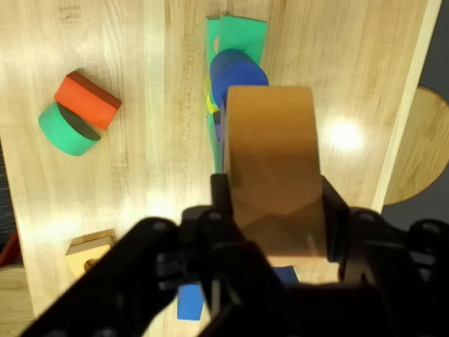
Find the true width of the triangular block at pixel <275, 163>.
A: 40 mm
B: 101 mm
C: 64 mm
D: 161 mm
Answer:
A
